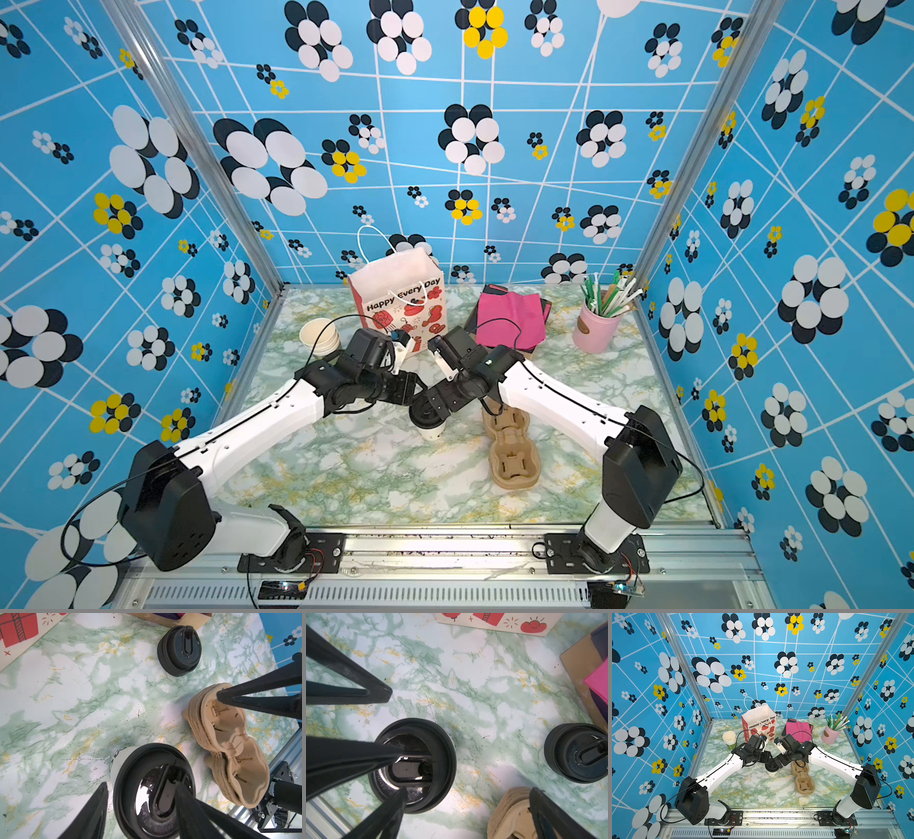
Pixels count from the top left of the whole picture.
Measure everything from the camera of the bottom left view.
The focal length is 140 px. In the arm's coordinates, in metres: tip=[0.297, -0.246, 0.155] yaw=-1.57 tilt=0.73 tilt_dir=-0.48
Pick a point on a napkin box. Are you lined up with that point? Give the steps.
Napkin box: pixel (190, 618)
Spot straight below the gripper: (124, 776)
Error right in the picture ≈ 0.152 m
Error up in the picture ≈ 0.254 m
Picture right, in the arm's axes = (cos(yaw), sin(yaw)) = (cos(-1.57), sin(-1.57)) = (0.001, -1.000)
Picture up, in the arm's axes = (-sin(yaw), cos(yaw)) = (1.000, 0.001)
Move = error right · picture right + error up · picture up = 0.152 · (0.001, -1.000) + 0.254 · (1.000, 0.001) = (0.254, -0.152) m
Goal = tip + move = (0.297, -0.246) + (0.254, -0.152) = (0.551, -0.398) m
Distance to move = √(0.254² + (-0.152)²) = 0.296 m
Lined up (within 0.02 m)? 0.296 ≥ 0.02, so no
